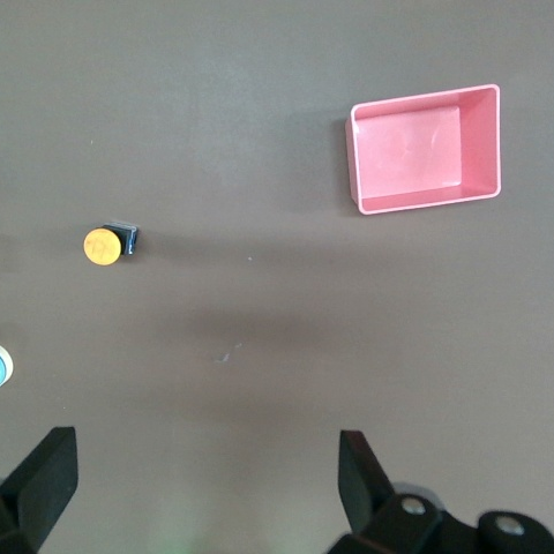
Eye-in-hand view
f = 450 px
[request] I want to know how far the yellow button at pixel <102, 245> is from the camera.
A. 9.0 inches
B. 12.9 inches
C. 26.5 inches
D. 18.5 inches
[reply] D.
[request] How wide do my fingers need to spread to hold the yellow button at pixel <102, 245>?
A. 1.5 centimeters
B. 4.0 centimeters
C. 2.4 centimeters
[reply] B.
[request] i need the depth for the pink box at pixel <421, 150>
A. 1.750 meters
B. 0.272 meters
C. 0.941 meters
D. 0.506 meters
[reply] D.
